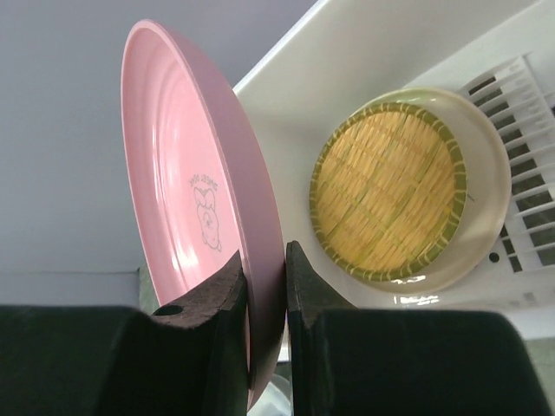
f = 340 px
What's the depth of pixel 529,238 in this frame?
The camera is 10.7 in from pixel 529,238.
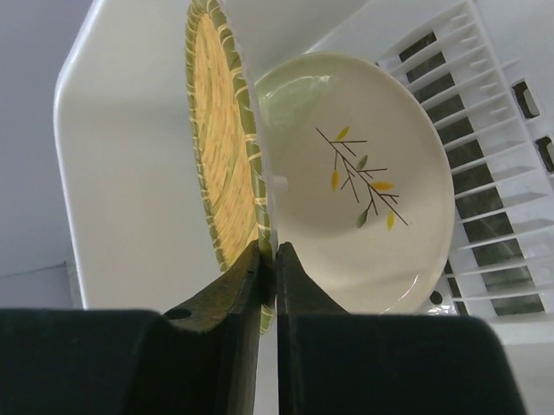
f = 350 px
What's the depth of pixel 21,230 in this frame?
The camera is 23.8 in from pixel 21,230.
